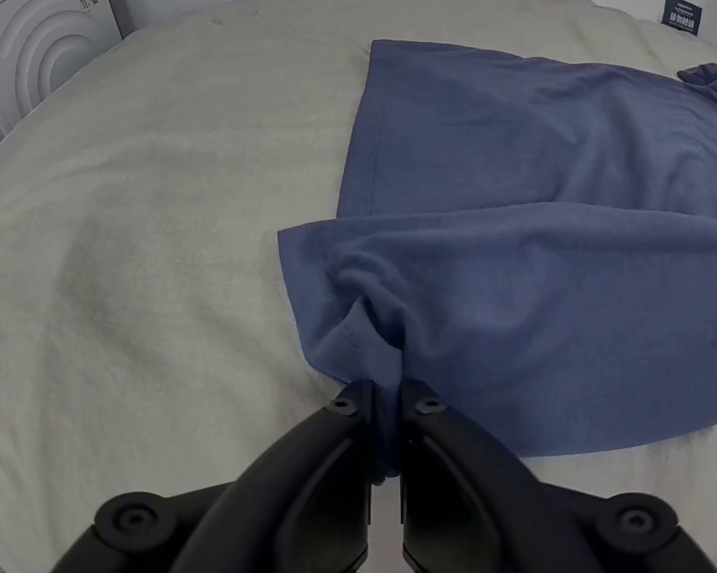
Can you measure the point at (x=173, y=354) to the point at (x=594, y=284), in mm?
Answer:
209 millimeters
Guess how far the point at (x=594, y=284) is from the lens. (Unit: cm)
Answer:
14 centimeters
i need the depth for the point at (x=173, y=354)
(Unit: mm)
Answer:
152 millimeters
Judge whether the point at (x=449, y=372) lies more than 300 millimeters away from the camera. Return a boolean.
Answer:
false
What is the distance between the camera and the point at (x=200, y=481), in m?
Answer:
0.12 meters
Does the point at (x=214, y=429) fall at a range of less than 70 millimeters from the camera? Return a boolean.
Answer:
false
